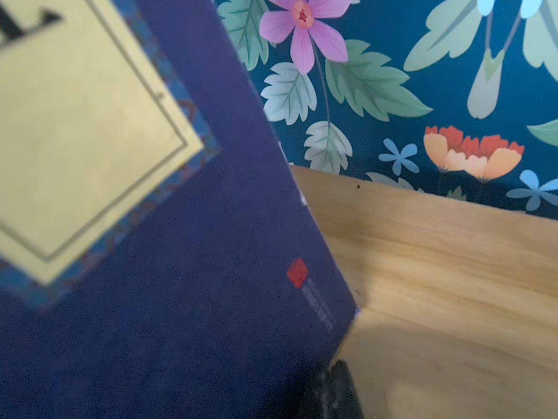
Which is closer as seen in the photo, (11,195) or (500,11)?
(11,195)

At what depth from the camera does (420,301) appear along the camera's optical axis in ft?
0.36

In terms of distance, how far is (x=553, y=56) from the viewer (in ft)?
0.45

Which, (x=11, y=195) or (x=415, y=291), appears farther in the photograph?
(x=415, y=291)

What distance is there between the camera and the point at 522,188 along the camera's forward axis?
0.629 feet

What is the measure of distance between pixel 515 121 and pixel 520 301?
11.7 cm

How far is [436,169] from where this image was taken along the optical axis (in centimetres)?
22.1

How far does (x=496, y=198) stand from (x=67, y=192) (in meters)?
0.24

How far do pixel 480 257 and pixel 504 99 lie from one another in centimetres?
10.4

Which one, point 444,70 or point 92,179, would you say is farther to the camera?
point 444,70

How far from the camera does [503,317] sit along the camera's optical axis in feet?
0.33

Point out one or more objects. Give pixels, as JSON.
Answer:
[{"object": "yellow label", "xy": [53, 219]}]

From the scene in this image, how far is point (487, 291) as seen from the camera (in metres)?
0.11

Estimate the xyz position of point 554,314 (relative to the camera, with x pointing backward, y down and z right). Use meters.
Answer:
(-0.097, 0.034, 0.095)

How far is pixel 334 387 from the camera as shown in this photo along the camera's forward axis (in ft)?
0.27

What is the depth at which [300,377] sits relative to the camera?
3.69 inches

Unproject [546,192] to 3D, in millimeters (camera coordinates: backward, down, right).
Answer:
(-184, -10, 177)

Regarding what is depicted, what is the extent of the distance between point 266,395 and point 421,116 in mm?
187
